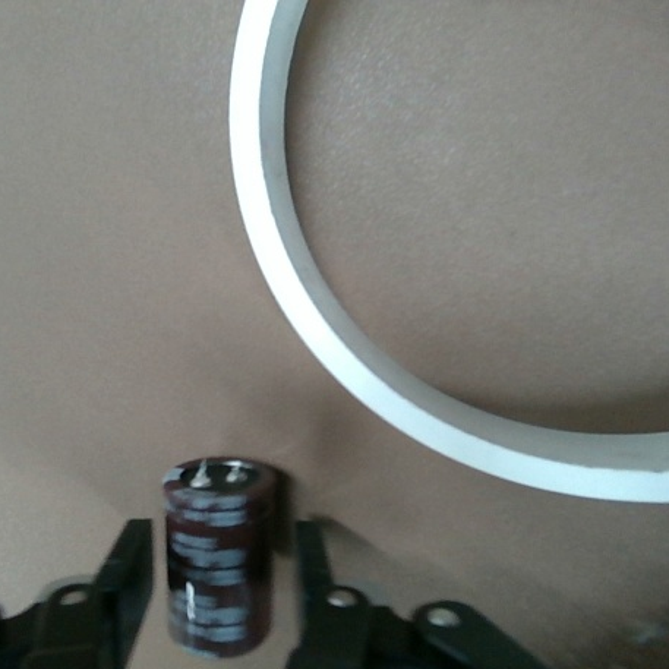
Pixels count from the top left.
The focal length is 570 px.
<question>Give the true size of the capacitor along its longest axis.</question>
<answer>5.2 centimeters</answer>
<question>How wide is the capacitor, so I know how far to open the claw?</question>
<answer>2.7 centimeters</answer>
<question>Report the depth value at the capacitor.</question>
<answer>14.2 centimeters</answer>
